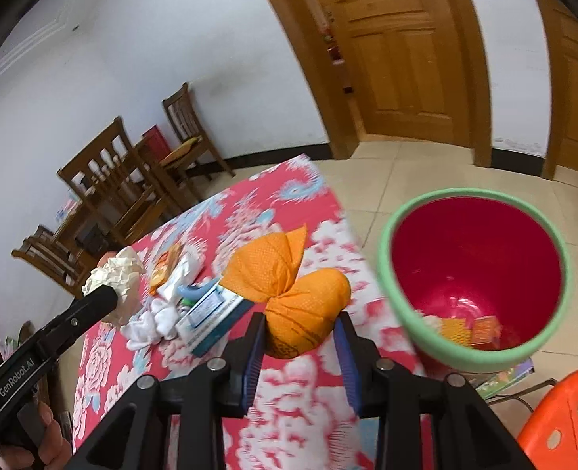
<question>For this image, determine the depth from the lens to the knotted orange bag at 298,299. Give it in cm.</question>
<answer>about 10.6cm</answer>
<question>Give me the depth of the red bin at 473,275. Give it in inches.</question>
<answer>about 13.6in</answer>
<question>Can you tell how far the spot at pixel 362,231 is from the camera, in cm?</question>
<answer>about 103.6cm</answer>
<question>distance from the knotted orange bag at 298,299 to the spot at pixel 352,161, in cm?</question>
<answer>about 150.2cm</answer>
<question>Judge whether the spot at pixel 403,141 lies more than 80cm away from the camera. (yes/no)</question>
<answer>yes</answer>
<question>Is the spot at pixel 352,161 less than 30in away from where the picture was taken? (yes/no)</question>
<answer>no</answer>
